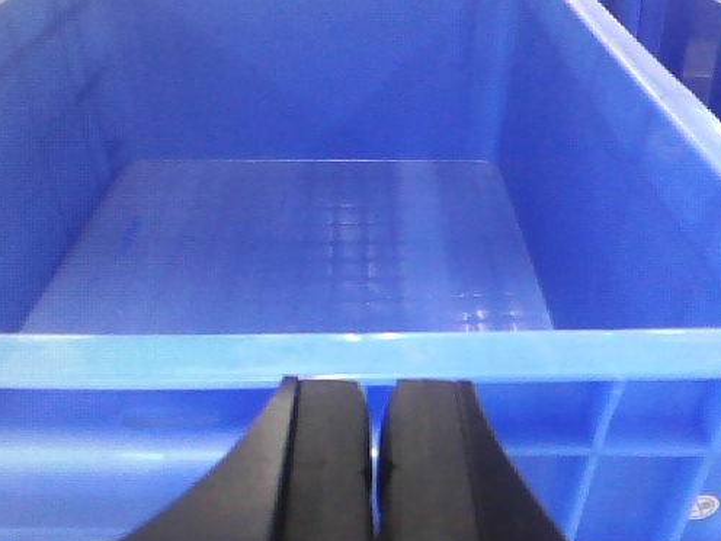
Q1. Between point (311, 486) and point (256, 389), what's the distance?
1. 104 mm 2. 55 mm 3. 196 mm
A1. 2

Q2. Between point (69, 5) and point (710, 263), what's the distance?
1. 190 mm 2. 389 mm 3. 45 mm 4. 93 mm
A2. 2

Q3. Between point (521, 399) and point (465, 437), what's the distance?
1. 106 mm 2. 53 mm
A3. 2

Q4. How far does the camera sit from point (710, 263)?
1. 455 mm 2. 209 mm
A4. 2

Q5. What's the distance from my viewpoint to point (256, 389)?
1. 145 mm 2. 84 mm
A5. 1

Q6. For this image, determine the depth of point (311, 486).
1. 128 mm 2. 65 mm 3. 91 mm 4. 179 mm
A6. 3

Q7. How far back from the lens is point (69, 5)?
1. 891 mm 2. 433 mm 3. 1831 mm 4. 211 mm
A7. 2

